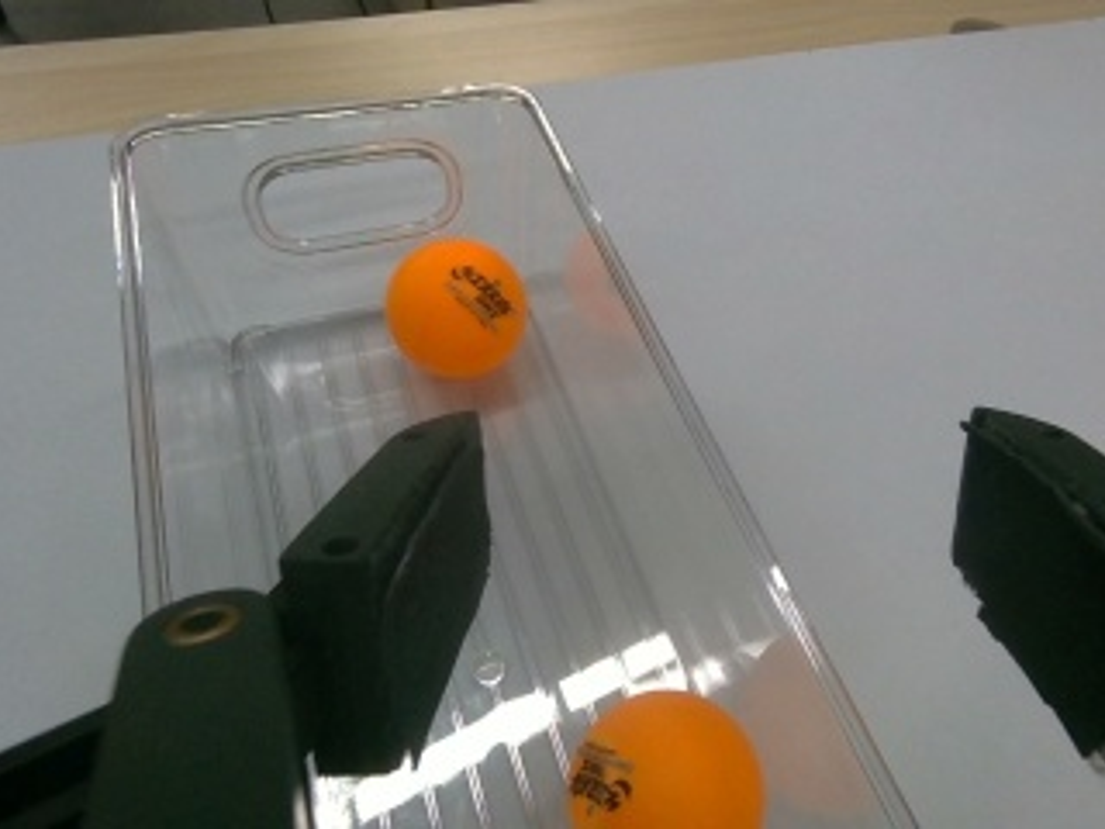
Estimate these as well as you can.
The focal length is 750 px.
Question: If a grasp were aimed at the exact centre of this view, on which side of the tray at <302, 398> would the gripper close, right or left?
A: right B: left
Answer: A

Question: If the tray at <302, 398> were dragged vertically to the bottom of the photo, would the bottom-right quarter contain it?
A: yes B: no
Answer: B

